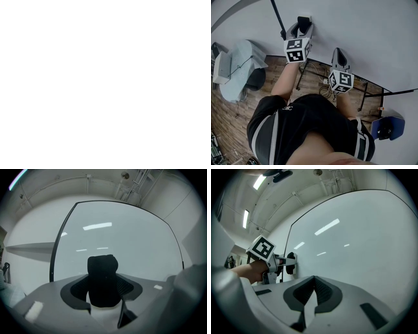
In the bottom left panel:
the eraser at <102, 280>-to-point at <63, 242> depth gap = 7 cm
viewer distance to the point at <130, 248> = 15 cm
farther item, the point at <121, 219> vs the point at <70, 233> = the point at <121, 219>
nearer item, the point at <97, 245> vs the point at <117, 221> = the point at <97, 245>
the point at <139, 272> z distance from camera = 12 cm
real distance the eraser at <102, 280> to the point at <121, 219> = 24 cm
